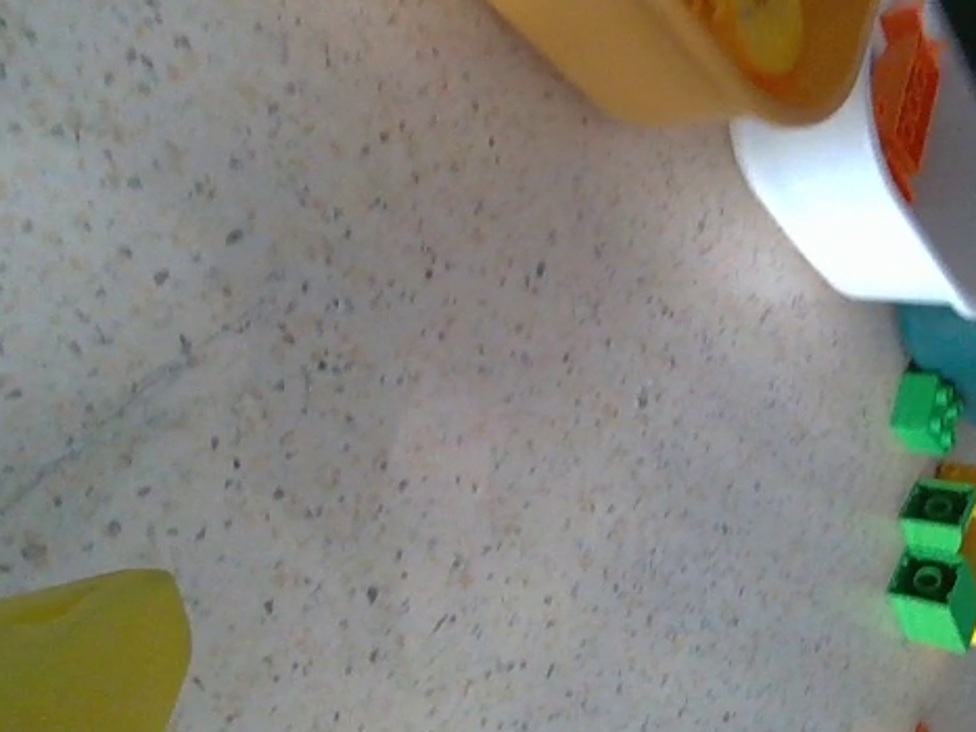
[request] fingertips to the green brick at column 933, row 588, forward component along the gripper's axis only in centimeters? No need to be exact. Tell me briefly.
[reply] Still 24 cm.
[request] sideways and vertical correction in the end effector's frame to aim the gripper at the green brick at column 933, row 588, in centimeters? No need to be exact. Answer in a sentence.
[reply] Move 18 cm right and 23 cm down.
